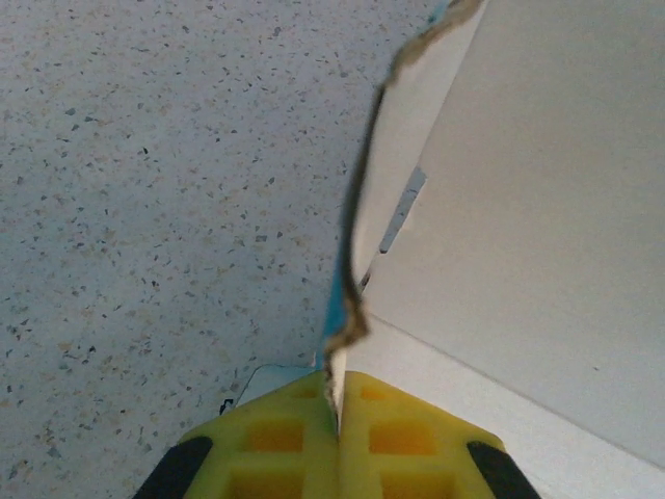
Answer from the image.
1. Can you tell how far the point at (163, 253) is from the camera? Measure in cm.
16.1 centimeters
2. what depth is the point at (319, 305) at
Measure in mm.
160 millimeters
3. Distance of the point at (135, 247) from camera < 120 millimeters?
no
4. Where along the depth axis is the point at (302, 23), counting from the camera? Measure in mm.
219 millimeters
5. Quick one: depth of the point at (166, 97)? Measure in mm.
190 millimeters
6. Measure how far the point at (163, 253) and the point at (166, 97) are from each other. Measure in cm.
8.0 centimeters
